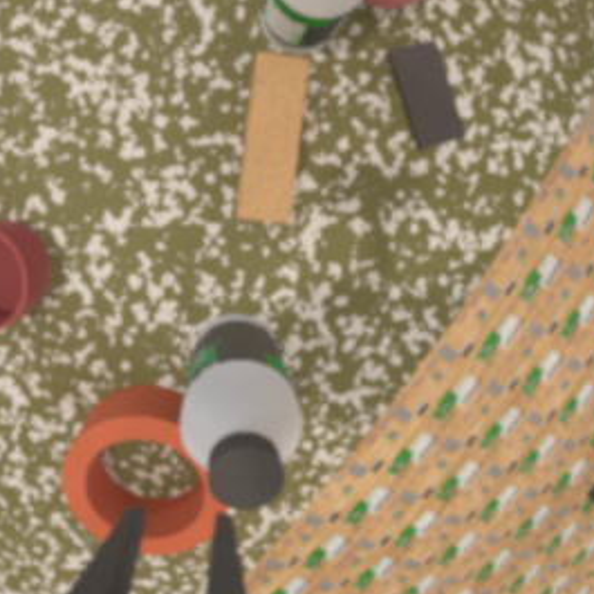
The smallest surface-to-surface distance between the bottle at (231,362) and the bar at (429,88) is 148 millimeters.
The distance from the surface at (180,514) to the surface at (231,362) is 151 millimeters.
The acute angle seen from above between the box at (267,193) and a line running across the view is 82°.
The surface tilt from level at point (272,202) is 0°.
